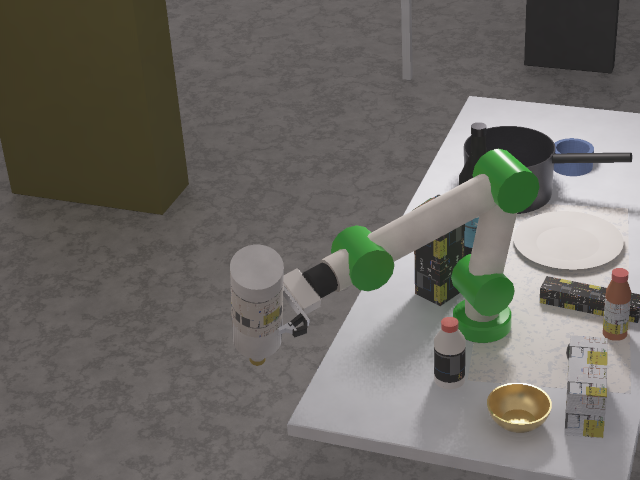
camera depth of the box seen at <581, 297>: 7.9 ft.
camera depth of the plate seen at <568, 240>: 8.6 ft.
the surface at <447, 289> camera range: 8.1 ft.
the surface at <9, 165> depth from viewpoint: 14.1 ft.
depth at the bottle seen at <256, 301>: 6.7 ft.
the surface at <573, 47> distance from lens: 16.1 ft.
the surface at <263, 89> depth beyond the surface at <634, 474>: 6.3 ft.
